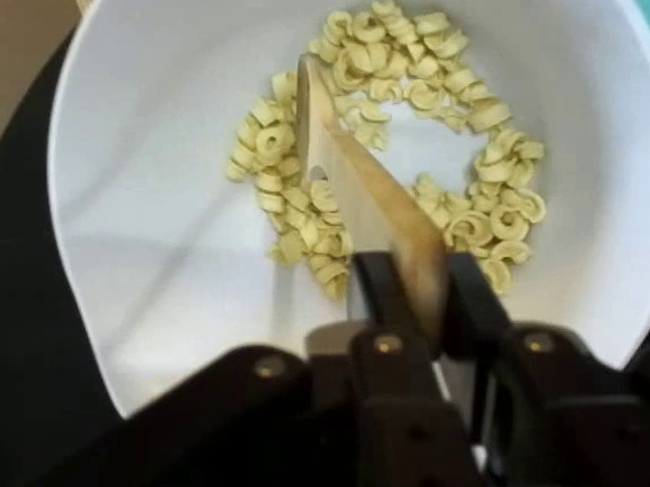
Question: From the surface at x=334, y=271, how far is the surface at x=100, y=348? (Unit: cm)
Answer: 15.1 cm.

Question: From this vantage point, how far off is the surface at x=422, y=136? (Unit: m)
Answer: 0.497 m.

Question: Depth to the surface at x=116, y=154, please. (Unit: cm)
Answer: 43.9 cm.

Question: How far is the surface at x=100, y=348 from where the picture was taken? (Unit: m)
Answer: 0.429 m.

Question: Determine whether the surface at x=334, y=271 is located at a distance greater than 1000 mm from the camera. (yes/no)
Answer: No.

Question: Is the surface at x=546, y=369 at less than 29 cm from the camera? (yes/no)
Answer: Yes.

